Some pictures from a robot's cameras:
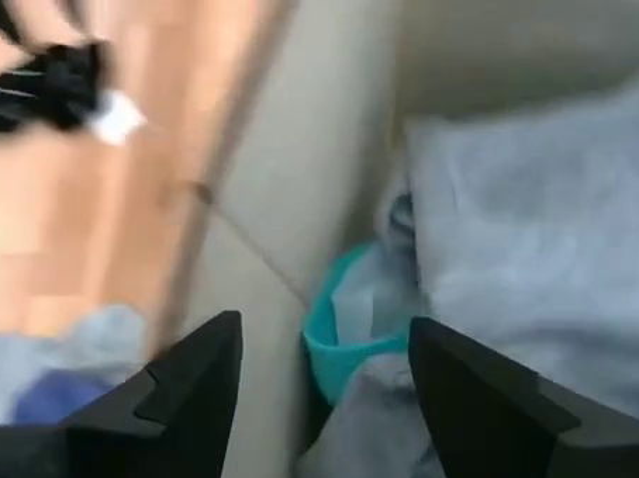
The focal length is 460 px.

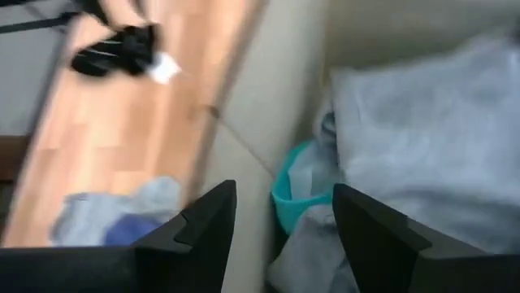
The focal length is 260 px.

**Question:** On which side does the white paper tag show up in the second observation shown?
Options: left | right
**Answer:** left

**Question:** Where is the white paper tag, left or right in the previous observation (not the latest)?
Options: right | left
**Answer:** left

